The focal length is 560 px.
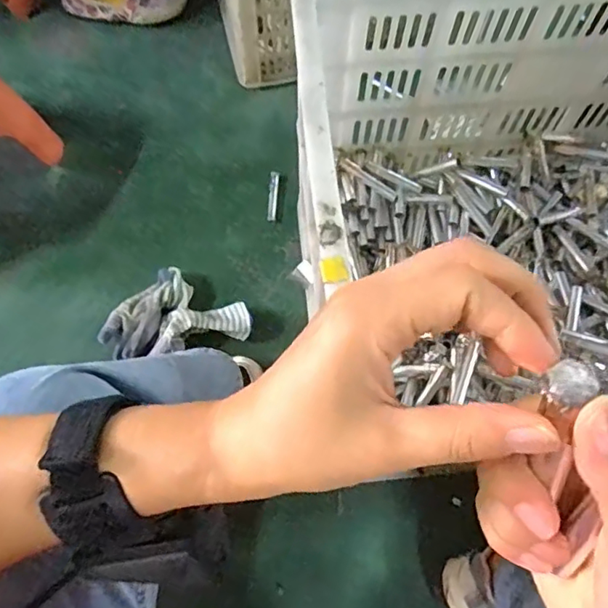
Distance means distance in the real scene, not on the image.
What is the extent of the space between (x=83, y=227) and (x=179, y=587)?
1.855 feet

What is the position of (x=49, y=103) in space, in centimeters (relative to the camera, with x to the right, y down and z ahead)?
(-44.3, -34.9, 97.6)

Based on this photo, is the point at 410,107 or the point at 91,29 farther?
the point at 91,29

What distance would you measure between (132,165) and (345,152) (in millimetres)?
387

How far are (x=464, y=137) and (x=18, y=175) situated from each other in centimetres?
69.3

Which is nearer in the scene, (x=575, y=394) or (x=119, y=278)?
(x=575, y=394)

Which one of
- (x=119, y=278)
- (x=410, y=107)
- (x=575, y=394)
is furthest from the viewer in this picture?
(x=119, y=278)

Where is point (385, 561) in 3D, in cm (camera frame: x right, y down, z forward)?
(10.5, 33.5, 71.1)

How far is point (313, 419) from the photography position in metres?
0.19

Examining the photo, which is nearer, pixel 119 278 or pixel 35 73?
pixel 119 278

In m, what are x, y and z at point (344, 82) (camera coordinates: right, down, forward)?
(0.049, -0.267, 0.678)

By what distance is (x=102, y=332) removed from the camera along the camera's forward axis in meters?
0.81

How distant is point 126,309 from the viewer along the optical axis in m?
0.82

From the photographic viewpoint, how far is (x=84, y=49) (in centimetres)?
102.2

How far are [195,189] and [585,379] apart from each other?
832 mm

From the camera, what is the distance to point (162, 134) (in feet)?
3.18

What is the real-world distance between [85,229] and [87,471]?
2.501 ft

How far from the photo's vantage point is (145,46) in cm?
102.2

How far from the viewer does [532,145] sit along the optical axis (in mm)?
783

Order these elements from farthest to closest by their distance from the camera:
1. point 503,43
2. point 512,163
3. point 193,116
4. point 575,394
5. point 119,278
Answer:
point 193,116
point 119,278
point 512,163
point 503,43
point 575,394

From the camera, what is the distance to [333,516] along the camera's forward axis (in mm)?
744

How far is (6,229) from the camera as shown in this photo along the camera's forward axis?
2.874 feet

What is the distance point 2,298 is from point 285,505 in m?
0.53
